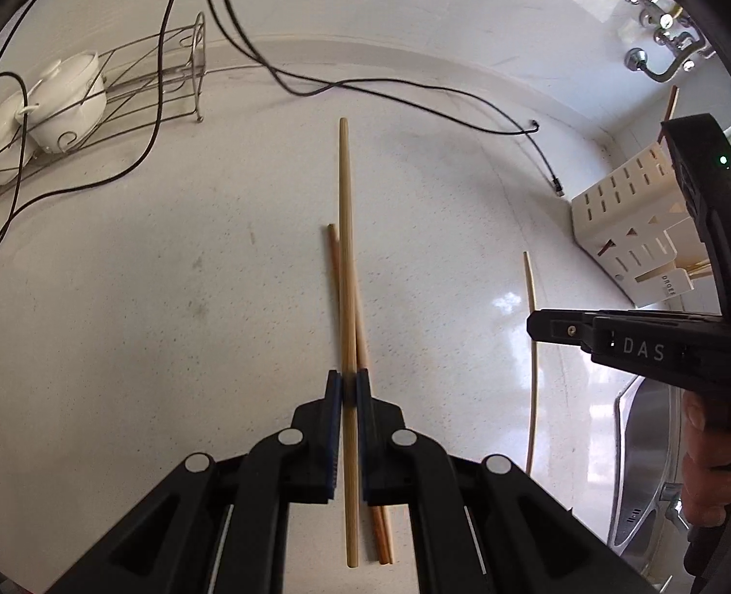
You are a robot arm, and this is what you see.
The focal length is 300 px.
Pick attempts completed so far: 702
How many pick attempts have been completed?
702 pick attempts
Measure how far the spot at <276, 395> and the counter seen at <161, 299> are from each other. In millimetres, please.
Roughly 100 millimeters.
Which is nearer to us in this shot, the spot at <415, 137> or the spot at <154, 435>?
The spot at <154, 435> is nearer the lens.
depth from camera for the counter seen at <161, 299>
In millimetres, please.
I'd estimate 165 millimeters.
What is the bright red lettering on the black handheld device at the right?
The lettering is white, reading DAS
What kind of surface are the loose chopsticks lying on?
A pale, speckled countertop
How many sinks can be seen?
There is one sink, at the right edge.
